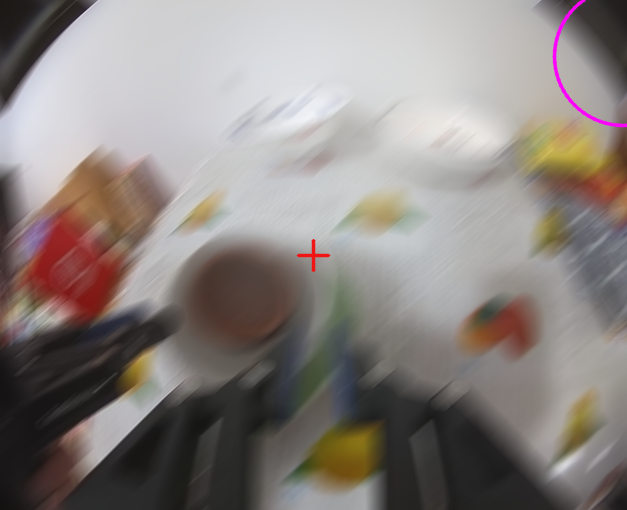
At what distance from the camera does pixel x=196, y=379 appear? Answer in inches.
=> 5.1 in
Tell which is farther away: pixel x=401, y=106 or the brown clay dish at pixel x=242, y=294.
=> Pixel x=401, y=106
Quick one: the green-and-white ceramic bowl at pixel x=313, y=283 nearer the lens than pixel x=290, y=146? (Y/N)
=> Y
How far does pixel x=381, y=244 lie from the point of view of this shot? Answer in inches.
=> 9.5 in
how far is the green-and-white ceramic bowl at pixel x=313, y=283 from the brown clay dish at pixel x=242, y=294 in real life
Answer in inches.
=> 2.1 in
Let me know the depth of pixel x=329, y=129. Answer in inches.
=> 11.4 in
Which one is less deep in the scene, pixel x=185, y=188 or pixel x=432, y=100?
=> Pixel x=432, y=100
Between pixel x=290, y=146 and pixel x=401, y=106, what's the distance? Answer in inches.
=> 8.0 in
